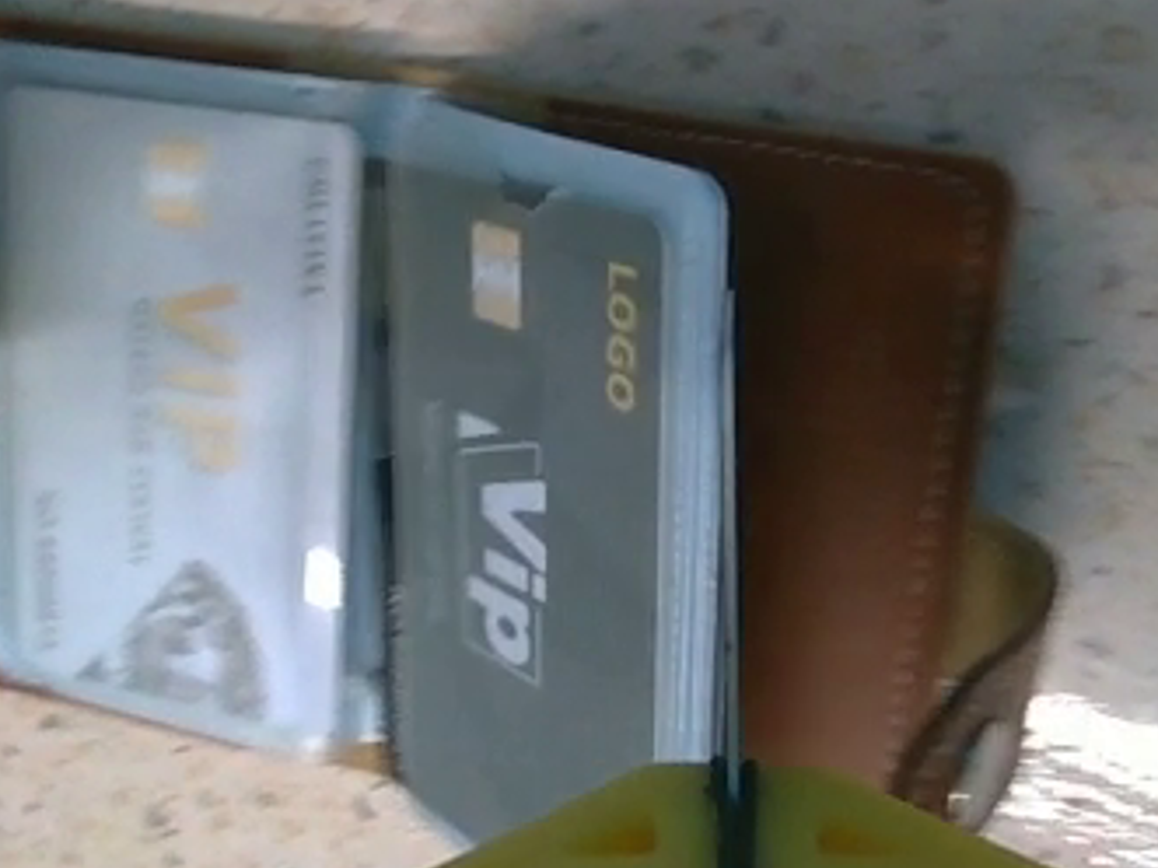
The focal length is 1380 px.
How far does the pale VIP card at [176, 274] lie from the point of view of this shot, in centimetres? 18.2
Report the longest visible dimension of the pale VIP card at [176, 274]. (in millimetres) 87
